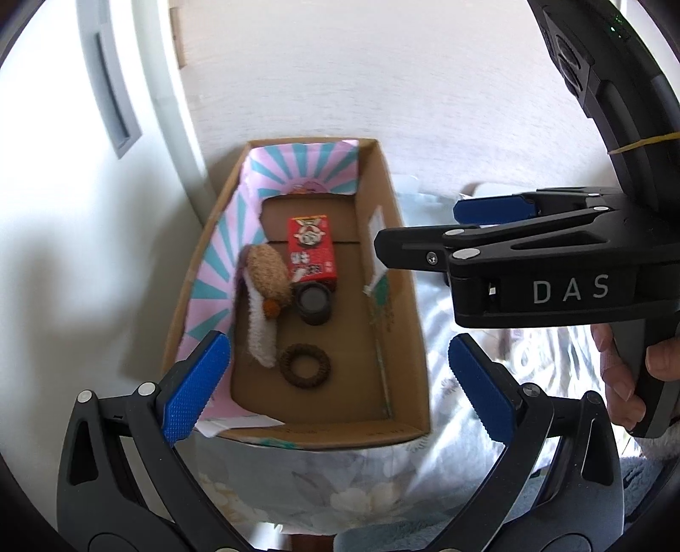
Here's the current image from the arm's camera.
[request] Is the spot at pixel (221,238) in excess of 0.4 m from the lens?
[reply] no
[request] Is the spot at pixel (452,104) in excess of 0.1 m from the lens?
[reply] yes
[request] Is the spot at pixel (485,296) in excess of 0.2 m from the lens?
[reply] no
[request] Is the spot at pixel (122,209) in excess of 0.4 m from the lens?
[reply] no
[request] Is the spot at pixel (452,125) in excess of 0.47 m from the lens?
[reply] no
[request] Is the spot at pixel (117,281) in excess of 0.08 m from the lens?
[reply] yes
